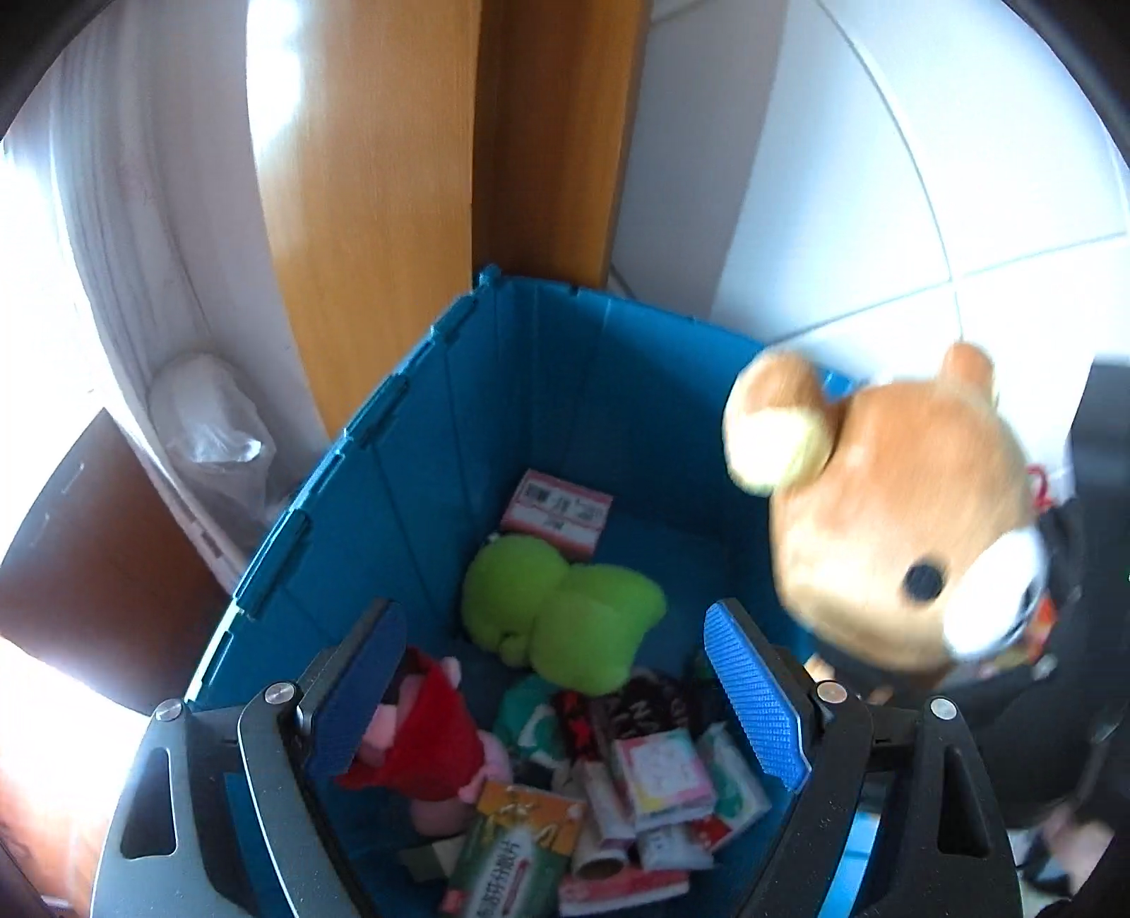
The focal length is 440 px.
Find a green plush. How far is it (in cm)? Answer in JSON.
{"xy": [578, 623], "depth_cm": 39.1}
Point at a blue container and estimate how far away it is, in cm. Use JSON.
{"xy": [598, 390], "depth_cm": 45.6}
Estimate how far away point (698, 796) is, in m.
0.273
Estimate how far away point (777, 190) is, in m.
0.346
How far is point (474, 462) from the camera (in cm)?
41.5
